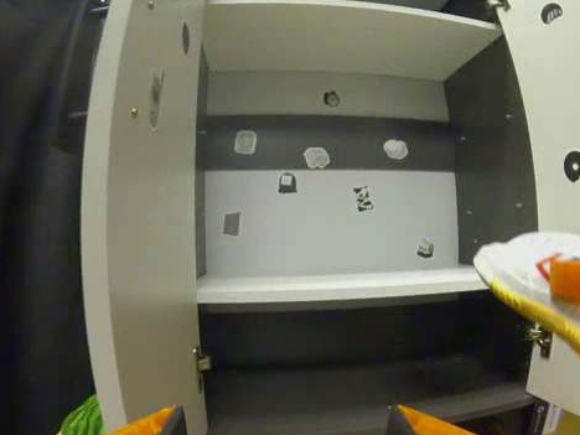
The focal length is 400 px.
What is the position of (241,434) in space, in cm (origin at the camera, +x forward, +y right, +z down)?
(38.5, -5.5, 27.9)

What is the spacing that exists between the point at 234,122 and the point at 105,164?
0.56m

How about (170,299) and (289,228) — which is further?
(289,228)

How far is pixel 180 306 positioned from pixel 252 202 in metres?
0.40

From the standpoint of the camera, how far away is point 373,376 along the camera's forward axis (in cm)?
56.7

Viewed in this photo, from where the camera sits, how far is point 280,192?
0.71 m

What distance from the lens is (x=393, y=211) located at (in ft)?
2.38

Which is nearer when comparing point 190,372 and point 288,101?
point 190,372

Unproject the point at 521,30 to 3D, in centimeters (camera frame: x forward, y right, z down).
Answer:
(46.0, 34.6, -32.7)

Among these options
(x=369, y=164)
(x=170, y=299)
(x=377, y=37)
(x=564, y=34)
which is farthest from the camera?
(x=369, y=164)

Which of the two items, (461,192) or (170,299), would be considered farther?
(461,192)

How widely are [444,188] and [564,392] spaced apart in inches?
19.20

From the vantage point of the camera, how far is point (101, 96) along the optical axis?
0.599 ft

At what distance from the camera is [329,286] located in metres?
0.44

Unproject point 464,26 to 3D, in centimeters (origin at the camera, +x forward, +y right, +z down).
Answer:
(53.0, 28.1, -35.6)

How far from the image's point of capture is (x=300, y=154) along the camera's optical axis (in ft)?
2.35

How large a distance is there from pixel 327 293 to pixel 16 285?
2.286 feet

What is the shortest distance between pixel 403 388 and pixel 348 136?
0.51m

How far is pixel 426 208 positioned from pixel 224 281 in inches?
16.84

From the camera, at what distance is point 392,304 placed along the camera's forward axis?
26.90 inches

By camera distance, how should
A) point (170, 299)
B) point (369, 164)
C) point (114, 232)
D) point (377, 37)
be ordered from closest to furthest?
point (114, 232)
point (170, 299)
point (377, 37)
point (369, 164)

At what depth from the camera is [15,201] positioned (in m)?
0.71

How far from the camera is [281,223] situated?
0.71 metres
